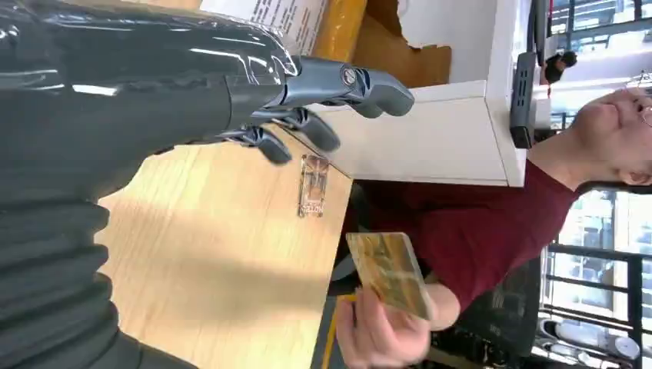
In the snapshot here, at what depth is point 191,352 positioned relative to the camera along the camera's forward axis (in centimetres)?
28.8

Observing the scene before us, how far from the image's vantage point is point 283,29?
0.356 meters

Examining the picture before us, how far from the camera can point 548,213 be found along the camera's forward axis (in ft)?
1.660

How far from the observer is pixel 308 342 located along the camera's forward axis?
0.431 metres

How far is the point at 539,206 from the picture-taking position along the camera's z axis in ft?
1.658

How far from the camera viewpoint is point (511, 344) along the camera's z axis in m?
0.636

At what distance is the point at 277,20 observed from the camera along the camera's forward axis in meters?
0.348
